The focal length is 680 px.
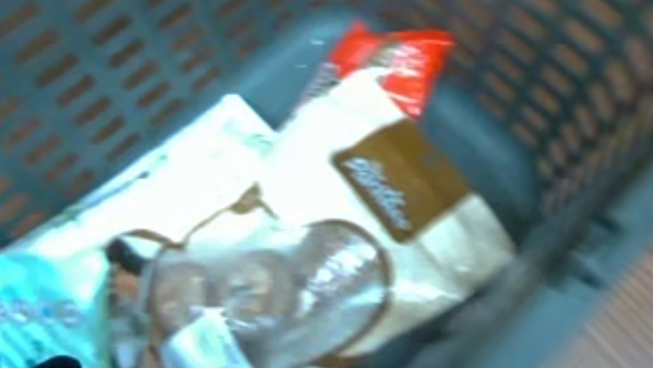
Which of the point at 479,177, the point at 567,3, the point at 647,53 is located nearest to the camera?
the point at 647,53

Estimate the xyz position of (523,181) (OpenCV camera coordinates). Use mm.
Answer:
(137, -1, 462)

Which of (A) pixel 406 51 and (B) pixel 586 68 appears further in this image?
(A) pixel 406 51

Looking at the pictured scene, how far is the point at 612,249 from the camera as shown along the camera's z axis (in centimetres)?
19.8

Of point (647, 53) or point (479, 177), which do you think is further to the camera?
point (479, 177)

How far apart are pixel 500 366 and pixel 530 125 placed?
0.275 m

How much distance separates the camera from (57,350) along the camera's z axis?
376mm

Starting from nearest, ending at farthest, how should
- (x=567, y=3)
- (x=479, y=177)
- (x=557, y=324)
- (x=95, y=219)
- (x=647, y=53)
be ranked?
(x=557, y=324)
(x=647, y=53)
(x=567, y=3)
(x=95, y=219)
(x=479, y=177)

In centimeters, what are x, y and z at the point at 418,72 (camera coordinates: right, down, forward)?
(6.3, -7.5, 45.5)

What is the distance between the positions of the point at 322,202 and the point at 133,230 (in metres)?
0.118

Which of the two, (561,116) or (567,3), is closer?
(567,3)

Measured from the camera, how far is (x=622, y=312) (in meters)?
0.462

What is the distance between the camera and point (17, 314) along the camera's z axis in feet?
1.260

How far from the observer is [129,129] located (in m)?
0.458

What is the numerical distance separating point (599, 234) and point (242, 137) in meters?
0.303

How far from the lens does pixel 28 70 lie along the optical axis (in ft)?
1.215

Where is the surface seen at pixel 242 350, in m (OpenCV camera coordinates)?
(-0.044, 0.089, 0.380)

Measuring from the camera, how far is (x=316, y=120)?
16.91 inches

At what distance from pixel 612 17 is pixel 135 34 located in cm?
26.3

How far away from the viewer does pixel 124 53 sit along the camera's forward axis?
16.11 inches

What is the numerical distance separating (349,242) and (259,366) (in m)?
0.083

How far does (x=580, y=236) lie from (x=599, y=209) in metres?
0.019

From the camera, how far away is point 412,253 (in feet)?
1.293
